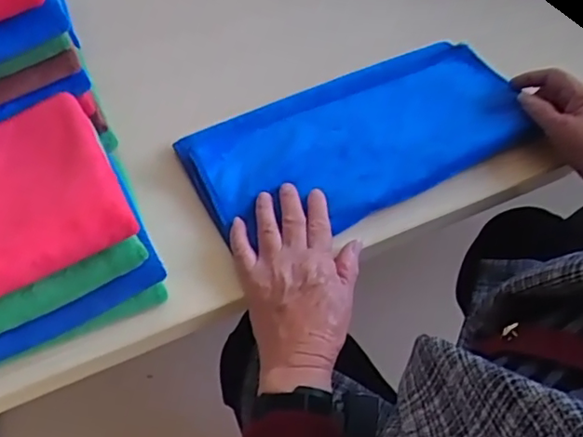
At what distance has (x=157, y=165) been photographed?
1.927 ft

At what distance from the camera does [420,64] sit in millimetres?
670

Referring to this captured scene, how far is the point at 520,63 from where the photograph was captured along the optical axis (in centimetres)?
79.5

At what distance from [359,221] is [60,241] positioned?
0.843 ft

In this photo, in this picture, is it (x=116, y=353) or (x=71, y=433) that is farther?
(x=71, y=433)

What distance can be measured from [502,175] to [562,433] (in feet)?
1.356

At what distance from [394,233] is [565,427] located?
344 mm

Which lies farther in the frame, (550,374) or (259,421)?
(259,421)

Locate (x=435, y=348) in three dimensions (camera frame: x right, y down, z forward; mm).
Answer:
(78, 70, 320)

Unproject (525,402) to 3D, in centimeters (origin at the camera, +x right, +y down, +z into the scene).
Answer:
(9.0, 7.1, 22.8)

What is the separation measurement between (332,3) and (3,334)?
620 millimetres

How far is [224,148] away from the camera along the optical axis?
575 millimetres

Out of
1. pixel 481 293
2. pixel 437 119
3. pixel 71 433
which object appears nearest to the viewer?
pixel 437 119

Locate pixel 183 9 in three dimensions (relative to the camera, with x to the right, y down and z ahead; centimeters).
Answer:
(-14.1, -27.2, 77.2)

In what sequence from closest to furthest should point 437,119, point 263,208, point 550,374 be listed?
point 550,374
point 263,208
point 437,119

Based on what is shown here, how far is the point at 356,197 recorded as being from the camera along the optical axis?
0.539 m

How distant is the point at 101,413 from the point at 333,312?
3.069 feet

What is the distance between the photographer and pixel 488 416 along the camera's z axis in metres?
0.248

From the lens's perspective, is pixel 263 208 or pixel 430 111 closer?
pixel 263 208

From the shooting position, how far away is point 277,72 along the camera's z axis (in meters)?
0.950

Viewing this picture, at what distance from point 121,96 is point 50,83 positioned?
52.2cm

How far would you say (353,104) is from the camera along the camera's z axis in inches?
24.56

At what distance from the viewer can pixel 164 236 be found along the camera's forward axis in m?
0.509
